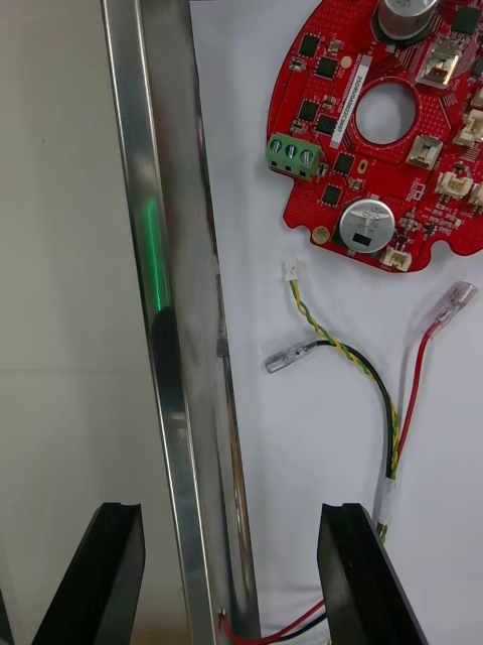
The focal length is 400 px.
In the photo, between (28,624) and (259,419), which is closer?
(259,419)

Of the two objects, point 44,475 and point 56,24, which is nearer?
point 56,24

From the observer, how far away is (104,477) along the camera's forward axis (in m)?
0.19

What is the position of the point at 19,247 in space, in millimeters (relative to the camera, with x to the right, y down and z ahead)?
(-86, -30, 158)

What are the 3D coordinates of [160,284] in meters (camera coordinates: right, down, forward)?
(-0.022, -0.012, 0.124)

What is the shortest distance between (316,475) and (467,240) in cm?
11.0

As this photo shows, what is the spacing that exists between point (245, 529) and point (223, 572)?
0.065 feet

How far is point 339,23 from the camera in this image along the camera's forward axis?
0.12 meters

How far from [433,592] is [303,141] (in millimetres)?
206

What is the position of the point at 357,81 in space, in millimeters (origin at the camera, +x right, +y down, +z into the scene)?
(39, -76, 124)

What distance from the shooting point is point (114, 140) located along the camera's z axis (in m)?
0.14

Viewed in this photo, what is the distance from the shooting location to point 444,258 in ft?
0.46

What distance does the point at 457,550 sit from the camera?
0.18 m

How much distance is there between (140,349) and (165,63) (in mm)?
103

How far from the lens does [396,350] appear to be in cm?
15.2

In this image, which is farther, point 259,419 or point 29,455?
point 29,455

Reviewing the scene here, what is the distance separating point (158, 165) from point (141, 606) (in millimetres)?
220

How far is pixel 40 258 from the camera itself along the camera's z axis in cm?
15.9

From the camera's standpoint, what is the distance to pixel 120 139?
112 millimetres

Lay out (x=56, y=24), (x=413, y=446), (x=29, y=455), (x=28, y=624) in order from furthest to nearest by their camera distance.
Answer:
(x=28, y=624)
(x=29, y=455)
(x=413, y=446)
(x=56, y=24)

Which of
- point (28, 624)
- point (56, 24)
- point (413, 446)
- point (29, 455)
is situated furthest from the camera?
point (28, 624)

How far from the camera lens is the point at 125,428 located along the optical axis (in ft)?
0.58

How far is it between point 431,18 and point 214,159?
7.6 centimetres
